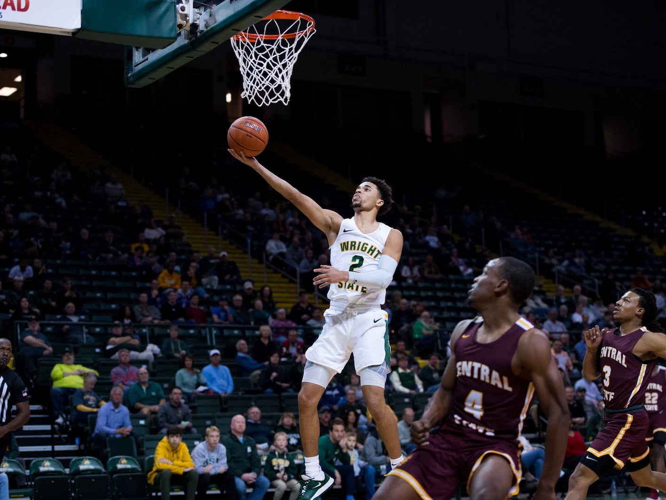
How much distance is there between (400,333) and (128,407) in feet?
20.9

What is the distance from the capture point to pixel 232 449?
12.1 metres

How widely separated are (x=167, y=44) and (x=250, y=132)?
159cm

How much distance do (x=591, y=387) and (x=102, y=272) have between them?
9.52m

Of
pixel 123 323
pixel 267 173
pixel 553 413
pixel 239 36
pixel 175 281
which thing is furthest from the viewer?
pixel 175 281

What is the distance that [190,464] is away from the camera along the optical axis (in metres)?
11.6

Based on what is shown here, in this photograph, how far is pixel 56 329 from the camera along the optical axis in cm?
1465

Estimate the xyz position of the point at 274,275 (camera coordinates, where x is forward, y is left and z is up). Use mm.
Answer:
(21112, 1383, -603)

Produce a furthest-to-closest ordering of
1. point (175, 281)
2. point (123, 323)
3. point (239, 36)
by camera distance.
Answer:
point (175, 281)
point (123, 323)
point (239, 36)

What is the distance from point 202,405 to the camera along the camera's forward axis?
13.8 m

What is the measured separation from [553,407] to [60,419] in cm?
1003

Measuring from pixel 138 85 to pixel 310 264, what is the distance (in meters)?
11.1

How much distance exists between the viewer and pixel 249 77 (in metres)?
11.3

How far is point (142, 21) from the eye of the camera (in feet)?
26.7

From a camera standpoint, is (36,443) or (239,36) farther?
(36,443)

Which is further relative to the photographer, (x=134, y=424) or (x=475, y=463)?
(x=134, y=424)

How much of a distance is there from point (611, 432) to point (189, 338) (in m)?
9.43

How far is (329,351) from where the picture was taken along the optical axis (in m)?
7.13

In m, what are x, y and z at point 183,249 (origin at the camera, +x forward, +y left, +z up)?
(19.26, 3.22, 0.01)

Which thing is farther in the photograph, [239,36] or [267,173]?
[239,36]

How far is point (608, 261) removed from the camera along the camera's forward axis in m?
25.4

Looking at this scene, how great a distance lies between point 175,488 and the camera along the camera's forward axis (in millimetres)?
11551

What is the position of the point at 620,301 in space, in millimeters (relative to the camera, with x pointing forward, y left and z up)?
(8198, -2641, -475)
